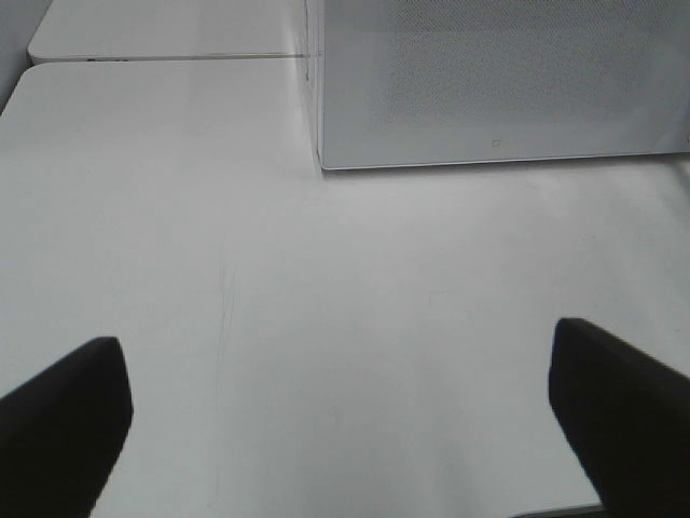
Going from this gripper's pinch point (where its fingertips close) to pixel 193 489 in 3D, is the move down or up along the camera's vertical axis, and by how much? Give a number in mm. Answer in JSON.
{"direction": "down", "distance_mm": 129}

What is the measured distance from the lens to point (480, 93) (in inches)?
18.65

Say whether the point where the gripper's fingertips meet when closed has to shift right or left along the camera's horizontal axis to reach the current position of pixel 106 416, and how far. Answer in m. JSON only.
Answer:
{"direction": "left", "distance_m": 0.048}

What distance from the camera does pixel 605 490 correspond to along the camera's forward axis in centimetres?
10.3

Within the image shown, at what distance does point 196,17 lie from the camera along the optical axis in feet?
2.522

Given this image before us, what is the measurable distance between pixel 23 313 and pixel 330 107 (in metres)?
0.303

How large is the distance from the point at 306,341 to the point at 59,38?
1.932 feet

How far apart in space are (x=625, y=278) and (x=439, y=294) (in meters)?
0.160

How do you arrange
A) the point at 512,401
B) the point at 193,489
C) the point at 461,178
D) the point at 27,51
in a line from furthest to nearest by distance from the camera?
the point at 27,51 > the point at 461,178 > the point at 512,401 > the point at 193,489

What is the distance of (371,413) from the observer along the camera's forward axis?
375 millimetres

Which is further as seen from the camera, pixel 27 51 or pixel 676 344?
pixel 27 51

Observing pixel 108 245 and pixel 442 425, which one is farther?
pixel 108 245

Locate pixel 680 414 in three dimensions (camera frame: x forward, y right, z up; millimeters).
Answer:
(80, 51, -27)

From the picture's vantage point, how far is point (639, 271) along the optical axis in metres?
0.461

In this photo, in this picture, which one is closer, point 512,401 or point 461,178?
point 512,401

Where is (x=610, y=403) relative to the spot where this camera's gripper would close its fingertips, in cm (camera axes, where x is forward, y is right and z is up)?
(-2.2, 4.9, 0.1)

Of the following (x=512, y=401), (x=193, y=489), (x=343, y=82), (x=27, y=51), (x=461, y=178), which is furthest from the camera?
(x=27, y=51)

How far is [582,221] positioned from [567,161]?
87mm

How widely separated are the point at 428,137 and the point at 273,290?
0.207 m

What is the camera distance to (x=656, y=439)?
0.284 ft

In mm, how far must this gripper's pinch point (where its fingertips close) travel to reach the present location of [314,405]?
274

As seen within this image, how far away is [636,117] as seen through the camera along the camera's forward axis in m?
0.511

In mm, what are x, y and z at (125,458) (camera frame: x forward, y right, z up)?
(354, -143, -147)

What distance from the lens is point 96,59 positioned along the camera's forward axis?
690 millimetres

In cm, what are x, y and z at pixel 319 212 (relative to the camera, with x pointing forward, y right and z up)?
(50.9, -2.2, 2.2)

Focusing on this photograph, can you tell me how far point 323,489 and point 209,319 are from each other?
0.158m

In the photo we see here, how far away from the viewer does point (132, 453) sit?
1.168 ft
